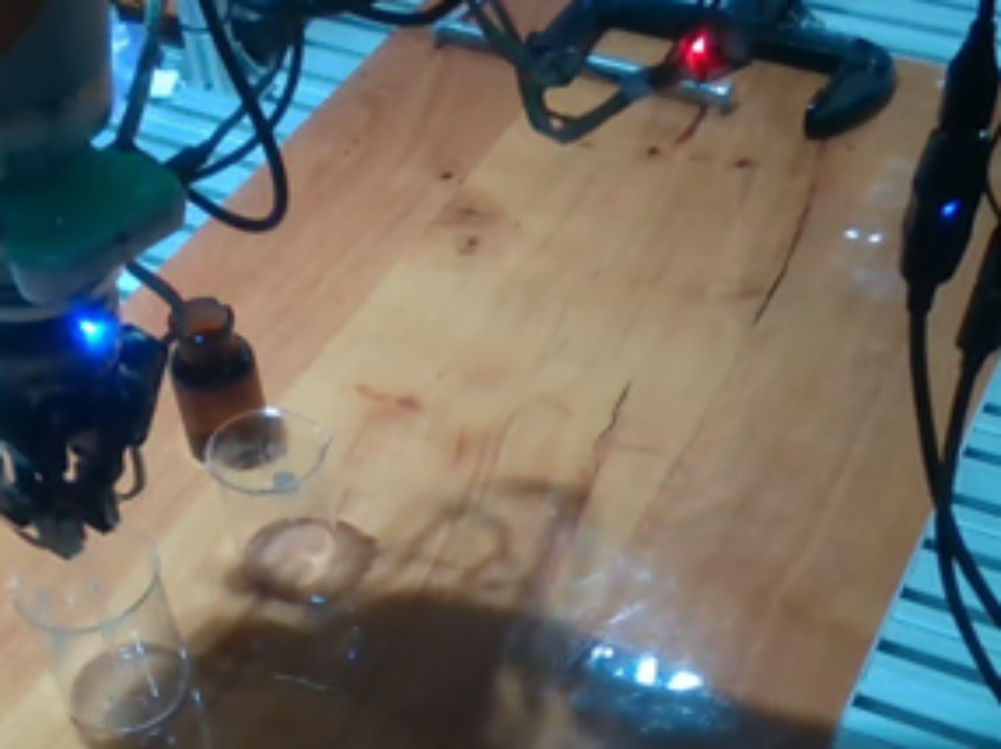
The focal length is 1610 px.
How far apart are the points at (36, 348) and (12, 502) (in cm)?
9.6
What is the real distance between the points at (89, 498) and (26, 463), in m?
0.064
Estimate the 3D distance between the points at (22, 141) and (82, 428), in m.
0.191
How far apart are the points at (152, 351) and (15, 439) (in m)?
0.086
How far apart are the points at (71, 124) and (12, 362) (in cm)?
12.5
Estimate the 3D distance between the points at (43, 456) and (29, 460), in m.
0.018
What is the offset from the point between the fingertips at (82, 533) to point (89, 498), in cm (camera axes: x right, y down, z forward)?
0.4, -1.8, -0.2
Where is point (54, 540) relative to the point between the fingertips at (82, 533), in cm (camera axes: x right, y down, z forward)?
-0.7, 0.4, -2.5
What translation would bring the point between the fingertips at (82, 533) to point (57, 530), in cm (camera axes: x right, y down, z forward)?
-0.5, -0.1, -2.9
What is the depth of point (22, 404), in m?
0.752
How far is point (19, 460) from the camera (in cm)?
79.1
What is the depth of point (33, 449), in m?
0.774
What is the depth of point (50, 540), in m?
0.824
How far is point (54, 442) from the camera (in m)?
0.773
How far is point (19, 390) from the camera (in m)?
0.730
